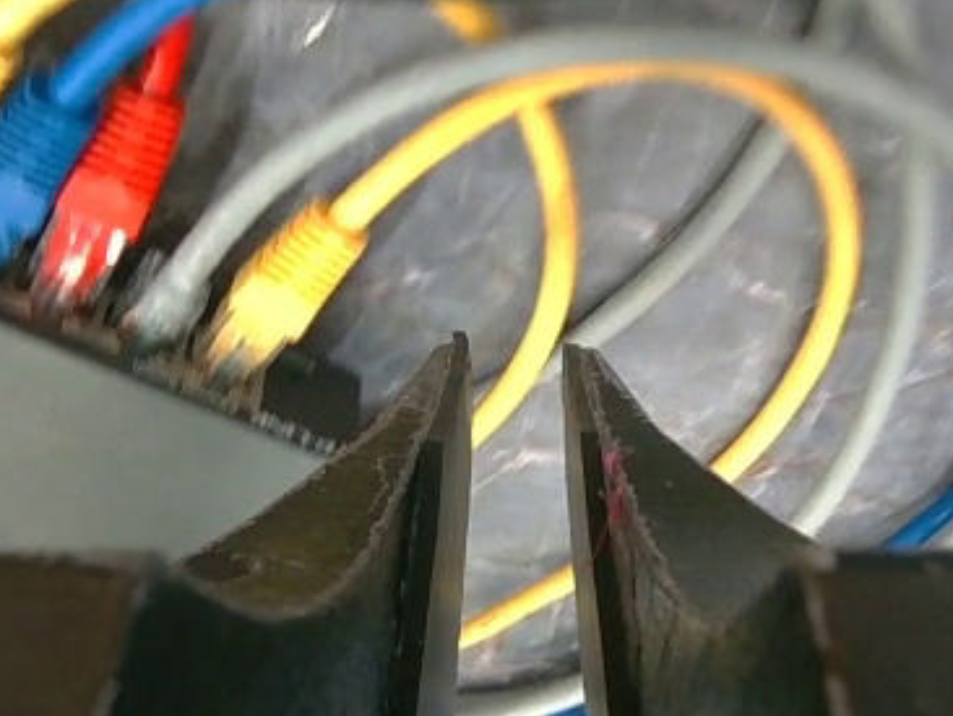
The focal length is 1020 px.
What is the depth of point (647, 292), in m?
0.198
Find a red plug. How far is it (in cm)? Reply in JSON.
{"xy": [102, 209], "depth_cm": 15.6}
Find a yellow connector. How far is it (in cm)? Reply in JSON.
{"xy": [277, 295], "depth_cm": 16.5}
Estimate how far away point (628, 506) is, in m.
0.087
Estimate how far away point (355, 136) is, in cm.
15.8
